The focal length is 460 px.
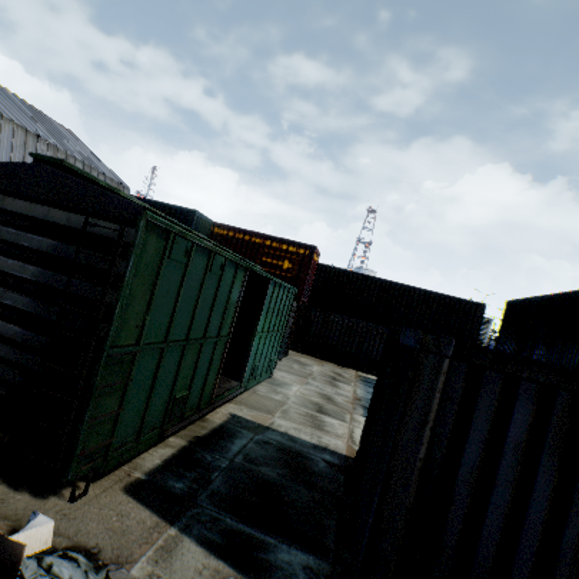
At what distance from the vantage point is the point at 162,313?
626 cm

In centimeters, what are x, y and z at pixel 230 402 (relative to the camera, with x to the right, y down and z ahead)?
(-159, 294, 1196)

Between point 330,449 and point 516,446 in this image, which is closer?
point 516,446

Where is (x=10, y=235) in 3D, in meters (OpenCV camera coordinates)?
(-3.44, -0.67, 5.22)

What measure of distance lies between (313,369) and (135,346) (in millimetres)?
18500

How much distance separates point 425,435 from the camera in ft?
14.8

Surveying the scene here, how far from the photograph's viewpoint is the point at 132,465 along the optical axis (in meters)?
6.57

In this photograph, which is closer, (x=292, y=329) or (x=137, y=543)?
(x=137, y=543)

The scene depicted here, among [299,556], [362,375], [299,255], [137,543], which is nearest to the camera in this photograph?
[137,543]

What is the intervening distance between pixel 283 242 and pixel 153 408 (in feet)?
56.5

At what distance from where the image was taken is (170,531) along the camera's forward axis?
5277 millimetres

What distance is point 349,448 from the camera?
1119 cm

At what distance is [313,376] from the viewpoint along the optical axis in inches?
830

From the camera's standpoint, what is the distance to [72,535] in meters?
4.57

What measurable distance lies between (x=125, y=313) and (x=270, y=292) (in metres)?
8.09

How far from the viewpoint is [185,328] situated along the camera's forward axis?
728cm

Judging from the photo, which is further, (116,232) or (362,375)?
(362,375)

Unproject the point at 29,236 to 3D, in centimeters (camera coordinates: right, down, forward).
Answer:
(-317, -64, 518)

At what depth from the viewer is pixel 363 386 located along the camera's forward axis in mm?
22731

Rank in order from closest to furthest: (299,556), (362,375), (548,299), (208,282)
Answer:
(299,556)
(208,282)
(548,299)
(362,375)

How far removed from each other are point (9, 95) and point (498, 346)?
50.4 meters

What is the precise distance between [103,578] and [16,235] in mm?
3856

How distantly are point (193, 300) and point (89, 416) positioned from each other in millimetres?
2782
